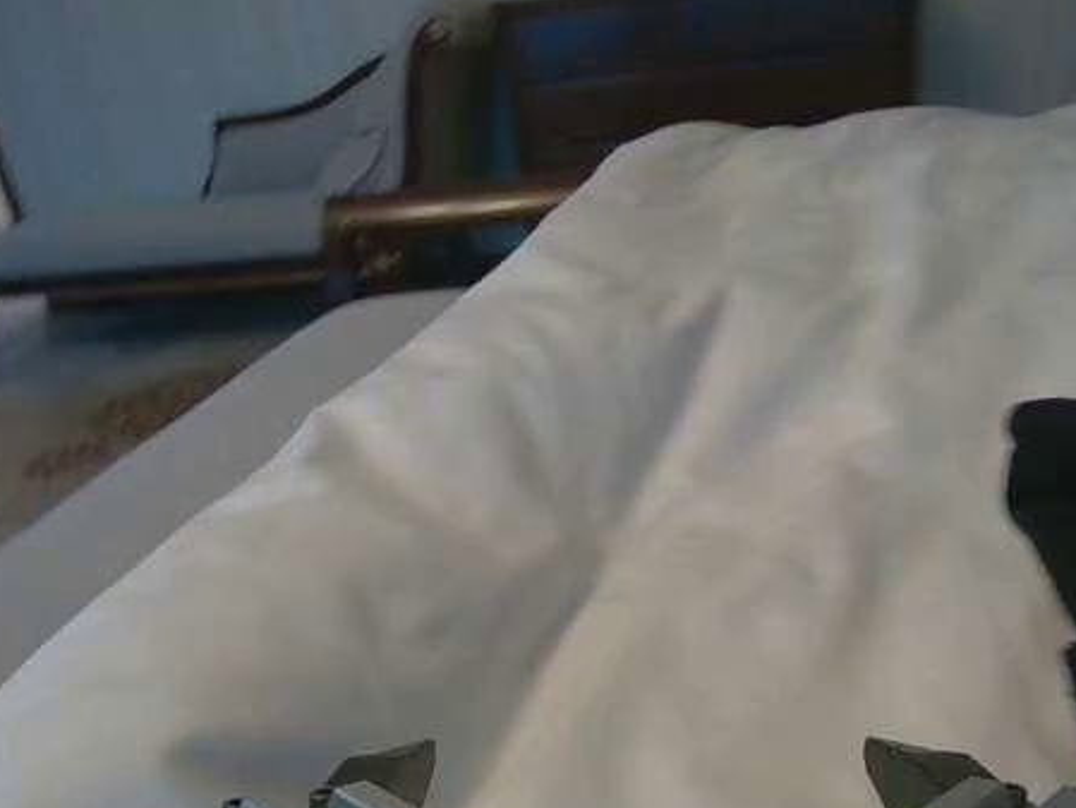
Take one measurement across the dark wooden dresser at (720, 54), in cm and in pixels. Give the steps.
Actual size ≈ 111.3 cm
Opposite edges: (510, 90), (914, 21)
Size in the image = √((914 - 510)² + (90 - 21)²) = 410 px
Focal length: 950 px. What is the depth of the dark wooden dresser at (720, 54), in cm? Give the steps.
Depth = focal length · actual size / size in the image = 950 · 111.3 / 410 = 257.9 cm
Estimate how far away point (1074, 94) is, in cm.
291.3
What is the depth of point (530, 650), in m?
0.29
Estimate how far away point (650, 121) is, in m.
2.69
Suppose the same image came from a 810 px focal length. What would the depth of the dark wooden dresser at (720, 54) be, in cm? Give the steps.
Depth = focal length · actual size / size in the image = 810 · 111.3 / 410 = 219.9 cm
